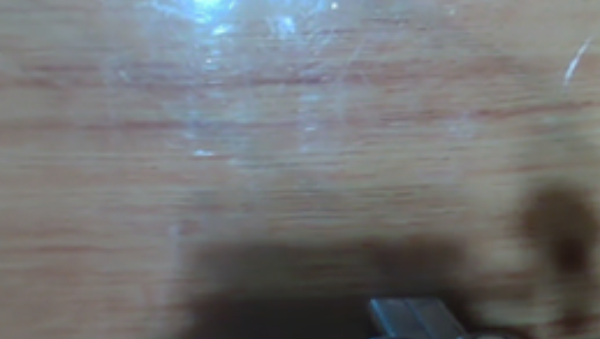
The spot at pixel (x=346, y=96) and the spot at pixel (x=144, y=189): distance (centimetres)? Return JSON.
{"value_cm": 8.0}

Work out how far the spot at pixel (x=103, y=140) is from the camera's viewpoint. In centimetres, please. Return JSON.
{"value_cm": 37.1}

what is distance of the spot at pixel (x=33, y=103) to the camera
In centimetres, please. Return JSON.
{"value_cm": 36.8}

the depth at the spot at pixel (x=144, y=189) (centimetres)? Return JSON.
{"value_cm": 37.4}

In this picture, how far from the camera is the spot at pixel (x=346, y=96) (centimetres)? Return JSON.
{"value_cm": 37.6}

